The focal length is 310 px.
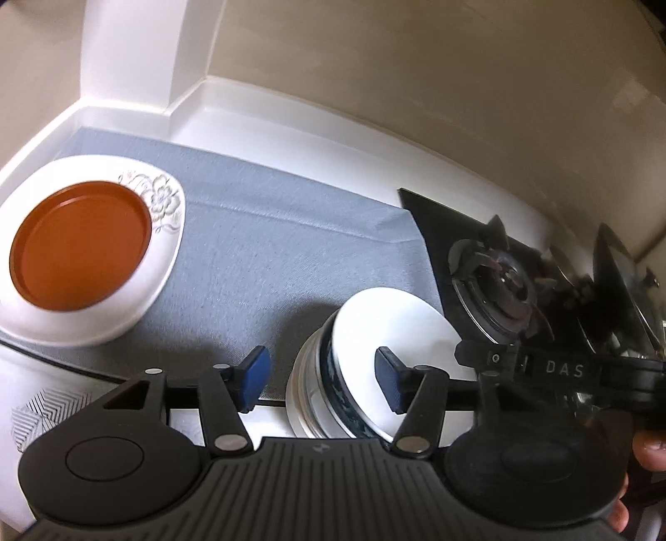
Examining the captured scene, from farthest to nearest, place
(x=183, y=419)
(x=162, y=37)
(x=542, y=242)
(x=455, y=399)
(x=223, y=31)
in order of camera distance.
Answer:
(x=542, y=242)
(x=223, y=31)
(x=162, y=37)
(x=183, y=419)
(x=455, y=399)

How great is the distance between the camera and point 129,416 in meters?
0.061

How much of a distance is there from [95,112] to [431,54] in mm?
507

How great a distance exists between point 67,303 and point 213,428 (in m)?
0.217

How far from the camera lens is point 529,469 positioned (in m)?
0.043

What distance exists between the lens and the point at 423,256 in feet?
1.216

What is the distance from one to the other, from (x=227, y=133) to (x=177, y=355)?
0.339 m

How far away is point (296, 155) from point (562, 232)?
75.7cm

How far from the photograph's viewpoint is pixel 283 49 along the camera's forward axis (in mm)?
380

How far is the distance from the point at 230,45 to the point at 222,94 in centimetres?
8.8

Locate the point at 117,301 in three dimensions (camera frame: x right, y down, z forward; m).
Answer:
(-0.162, 0.020, 0.200)

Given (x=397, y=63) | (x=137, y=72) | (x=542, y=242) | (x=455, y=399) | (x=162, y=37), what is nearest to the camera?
(x=455, y=399)

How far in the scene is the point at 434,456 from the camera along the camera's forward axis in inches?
2.18

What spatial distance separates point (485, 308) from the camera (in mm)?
381

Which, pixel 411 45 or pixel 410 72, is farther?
pixel 410 72

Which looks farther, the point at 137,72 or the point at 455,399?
the point at 137,72

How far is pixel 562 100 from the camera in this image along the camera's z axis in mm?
397

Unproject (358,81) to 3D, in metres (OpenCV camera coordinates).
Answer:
(0.053, -0.314, 0.426)

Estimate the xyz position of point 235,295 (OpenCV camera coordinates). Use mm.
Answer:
(-81, 18, 270)

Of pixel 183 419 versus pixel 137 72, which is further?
pixel 137 72

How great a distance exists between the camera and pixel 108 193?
0.248m

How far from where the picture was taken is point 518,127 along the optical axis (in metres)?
0.467

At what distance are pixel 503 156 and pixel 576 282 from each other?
33.0cm
